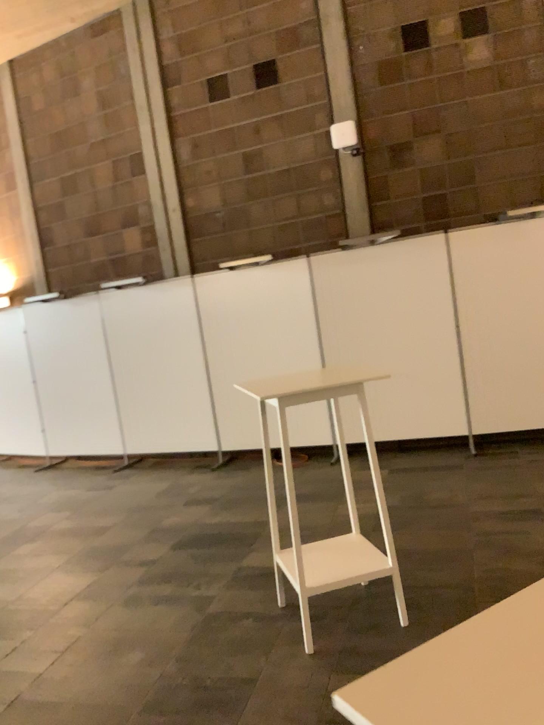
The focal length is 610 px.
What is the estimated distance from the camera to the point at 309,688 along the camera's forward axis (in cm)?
244

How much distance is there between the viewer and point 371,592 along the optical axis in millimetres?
3129

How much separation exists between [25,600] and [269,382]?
2057 millimetres

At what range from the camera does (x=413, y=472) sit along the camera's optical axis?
15.8ft

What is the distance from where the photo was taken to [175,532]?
14.2 ft

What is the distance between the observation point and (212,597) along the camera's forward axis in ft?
10.8

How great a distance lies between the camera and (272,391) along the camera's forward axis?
291cm

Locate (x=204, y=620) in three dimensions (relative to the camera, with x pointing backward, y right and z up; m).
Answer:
(-3.07, -0.34, -1.34)

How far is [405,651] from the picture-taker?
2.56m

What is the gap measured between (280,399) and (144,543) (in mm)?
1964

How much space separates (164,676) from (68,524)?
2474 mm

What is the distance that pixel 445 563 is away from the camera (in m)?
3.33

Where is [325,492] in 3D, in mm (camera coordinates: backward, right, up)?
(-4574, 414, -1038)

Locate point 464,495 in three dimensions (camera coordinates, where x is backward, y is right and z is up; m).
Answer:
(-4.27, 1.36, -0.99)

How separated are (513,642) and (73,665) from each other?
278cm

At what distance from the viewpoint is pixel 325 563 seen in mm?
2889
